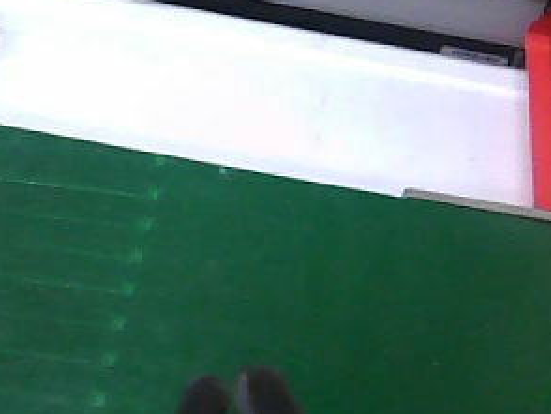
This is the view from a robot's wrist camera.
range to the spot at pixel x=300, y=103 - 49.5 centimeters
the spot at pixel x=100, y=87 depth - 48.4 centimeters
camera depth of the spot at pixel x=351, y=392 - 31.4 centimeters
lens-to-spot at pixel x=488, y=413 distance - 31.6 centimeters
the spot at pixel x=53, y=251 range from camera - 33.3 centimeters
camera depth of the spot at pixel x=349, y=263 - 34.7 centimeters
sensor-to-spot at pixel x=342, y=30 distance - 54.7 centimeters
